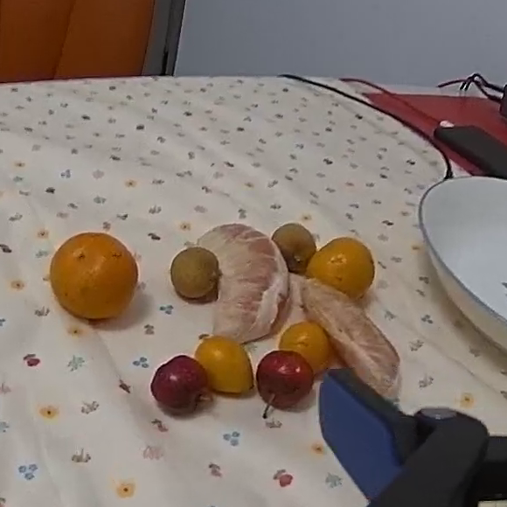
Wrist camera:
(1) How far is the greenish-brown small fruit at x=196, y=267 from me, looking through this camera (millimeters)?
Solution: 337mm
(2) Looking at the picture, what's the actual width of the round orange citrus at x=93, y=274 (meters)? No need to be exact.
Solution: 0.04m
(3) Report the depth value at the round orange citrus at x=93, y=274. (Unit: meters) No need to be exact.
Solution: 0.30m
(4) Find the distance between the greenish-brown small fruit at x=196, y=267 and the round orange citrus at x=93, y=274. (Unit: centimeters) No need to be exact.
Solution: 6cm
